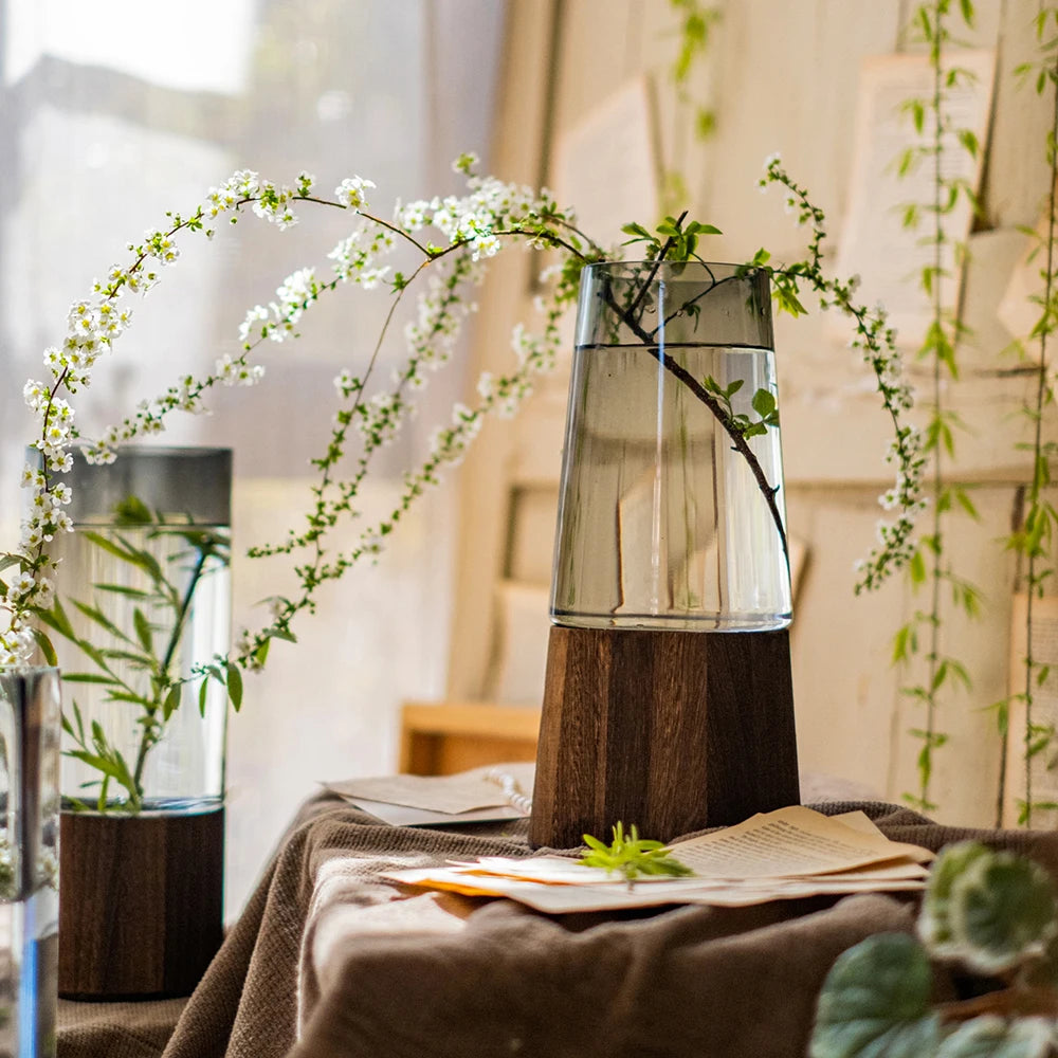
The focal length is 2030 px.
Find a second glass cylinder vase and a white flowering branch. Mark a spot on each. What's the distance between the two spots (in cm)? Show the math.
Second glass cylinder vase: pixel (141, 723), depth ≈ 111.5 cm
White flowering branch: pixel (876, 361), depth ≈ 111.5 cm
Offset across the image ≈ 44.9 cm
Depth offset = 111.5 − 111.5 = 0.0 cm
Distance = √(offset across the image² + depth offset²) = √(44.9² + 0.0²) = 44.9 cm
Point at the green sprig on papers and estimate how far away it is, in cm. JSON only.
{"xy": [632, 855], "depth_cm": 94.5}
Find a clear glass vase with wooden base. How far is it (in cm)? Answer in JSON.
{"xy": [670, 562], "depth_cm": 102.9}
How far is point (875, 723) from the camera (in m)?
1.467
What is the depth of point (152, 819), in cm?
111.7
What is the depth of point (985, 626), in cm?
138.4
